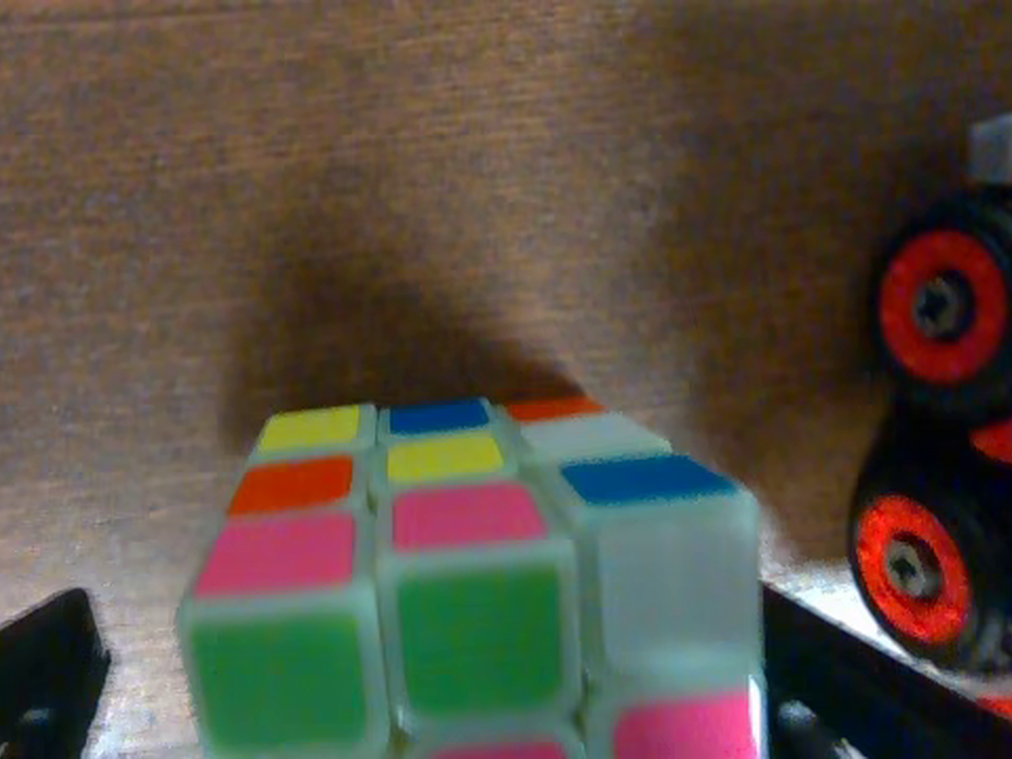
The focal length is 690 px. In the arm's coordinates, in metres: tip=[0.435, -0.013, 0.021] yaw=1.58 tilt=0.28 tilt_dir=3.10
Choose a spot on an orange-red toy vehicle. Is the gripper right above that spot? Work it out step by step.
Orange-red toy vehicle: pixel (970, 515)
Spot straight below the gripper: (415, 538)
Error right in the image ≈ 0.079 m
Error up in the image ≈ 0.015 m
Image right, in the arm's axes = (cos(yaw), sin(yaw)) = (cos(1.58), sin(1.58)) = (-0.009, 1.000)
Image up, in the arm's axes = (-sin(yaw), cos(yaw)) = (-1.000, -0.009)
Move = error right * image right + error up * image up = 0.079 * (-0.009, 1.000) + 0.015 * (-1.000, -0.009) = (-0.016, 0.079) m
Target = tip + move = (0.435, -0.013) + (-0.016, 0.079) = (0.419, 0.066) m
Length of the move = sqrt((-0.016)^2 + 0.079^2) = 0.081 m
Lined up (within 0.02 m)? 0.081 >= 0.02, so no
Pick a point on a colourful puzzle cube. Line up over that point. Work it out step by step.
Colourful puzzle cube: pixel (477, 580)
Spot straight below the gripper: (415, 538)
Error right in the image ≈ 0.005 m
Error up in the image ≈ 0.022 m, ignoring height (the point only appears below the landing spot because of the viewpoint)
Image right, in the arm's axes = (cos(yaw), sin(yaw)) = (cos(1.58), sin(1.58)) = (-0.009, 1.000)
Image up, in the arm's axes = (-sin(yaw), cos(yaw)) = (-1.000, -0.009)
Move = error right * image right + error up * image up = 0.005 * (-0.009, 1.000) + 0.022 * (-1.000, -0.009) = (-0.022, 0.005) m
Target = tip + move = (0.435, -0.013) + (-0.022, 0.005) = (0.413, -0.008) m
Length of the move = sqrt((-0.022)^2 + 0.005^2) = 0.023 m
Already lined up (within 0.02 m)? 0.023 >= 0.02, so no
